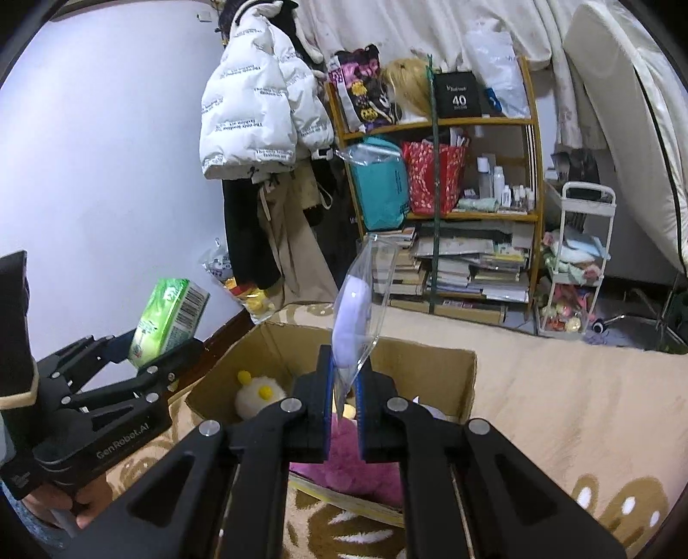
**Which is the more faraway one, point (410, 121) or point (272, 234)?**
For point (410, 121) versus point (272, 234), the deeper object is point (272, 234).

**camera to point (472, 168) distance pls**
Seen from the camera, point (472, 168) lies at a depth of 87.4 cm.

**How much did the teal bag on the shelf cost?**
The photo can't show that.

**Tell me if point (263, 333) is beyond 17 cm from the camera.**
yes

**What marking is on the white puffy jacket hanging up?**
It has rows of small dark lettering printed across it.

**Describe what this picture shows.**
Black grippers are at work in a bedroom, with one holding a clear bag with a pale purple item over an open cardboard box of soft toys, and hanging clothes and a cluttered shelf behind.

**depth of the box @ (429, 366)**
The box @ (429, 366) lies at roughly 23.0 cm from the camera.

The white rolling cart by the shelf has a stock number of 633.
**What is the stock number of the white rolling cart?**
The white rolling cart's stock number is 633.

